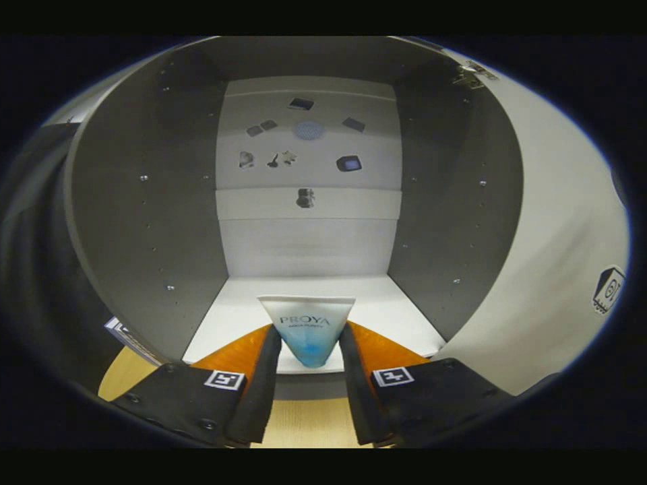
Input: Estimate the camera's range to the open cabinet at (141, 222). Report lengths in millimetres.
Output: Approximately 177 millimetres
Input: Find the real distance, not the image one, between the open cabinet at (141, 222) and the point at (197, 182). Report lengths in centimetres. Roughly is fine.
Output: Approximately 15 centimetres
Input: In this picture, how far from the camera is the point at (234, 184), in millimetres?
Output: Approximately 392 millimetres
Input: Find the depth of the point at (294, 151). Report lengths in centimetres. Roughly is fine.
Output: Approximately 38 centimetres
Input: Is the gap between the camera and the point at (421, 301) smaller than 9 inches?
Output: No
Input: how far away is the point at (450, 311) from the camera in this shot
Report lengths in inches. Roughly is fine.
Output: Approximately 10 inches
